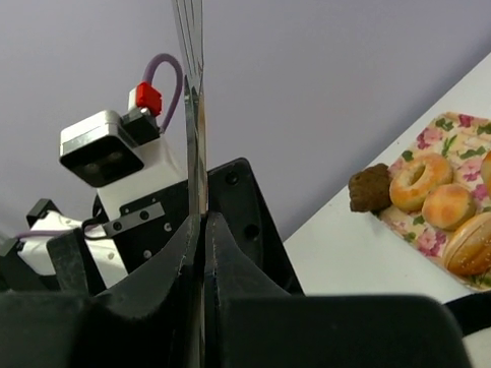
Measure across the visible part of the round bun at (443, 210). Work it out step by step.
Real span ≈ 6.2 cm
Opposite edges: (428, 222), (468, 191)
Apparent span = √((468 − 428)² + (222 − 191)²) = 51 px
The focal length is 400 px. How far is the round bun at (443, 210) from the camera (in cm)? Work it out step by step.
Depth = focal length × real span ÷ apparent span = 400 × 6.2 ÷ 51 = 48.6 cm
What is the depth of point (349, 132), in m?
0.779
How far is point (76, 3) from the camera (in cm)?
66.1
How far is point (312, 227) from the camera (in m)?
0.799
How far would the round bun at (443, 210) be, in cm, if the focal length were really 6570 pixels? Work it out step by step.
Depth = focal length × real span ÷ apparent span = 6570 × 6.2 ÷ 51 = 798.7 cm
